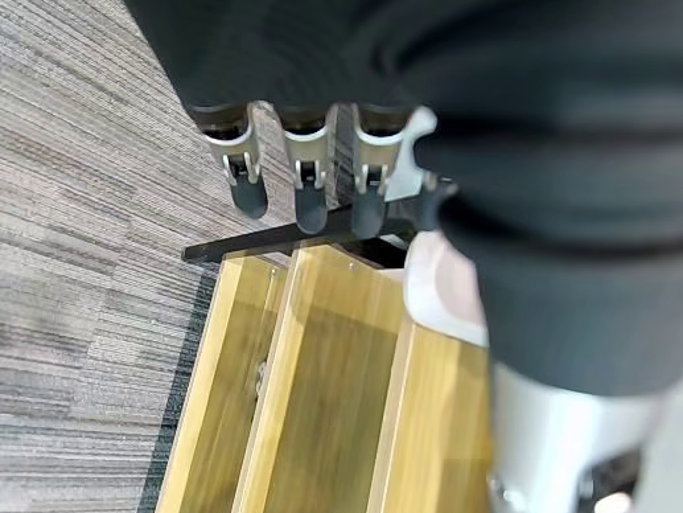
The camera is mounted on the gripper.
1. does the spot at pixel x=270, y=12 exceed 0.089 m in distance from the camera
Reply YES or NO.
NO.
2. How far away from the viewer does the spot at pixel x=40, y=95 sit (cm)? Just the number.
55.5
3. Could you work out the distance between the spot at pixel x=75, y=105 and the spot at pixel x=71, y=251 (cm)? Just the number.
19.3
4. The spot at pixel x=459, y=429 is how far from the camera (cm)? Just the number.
36.3
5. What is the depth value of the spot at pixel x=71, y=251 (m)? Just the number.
0.563
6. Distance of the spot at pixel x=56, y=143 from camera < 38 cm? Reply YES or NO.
NO.
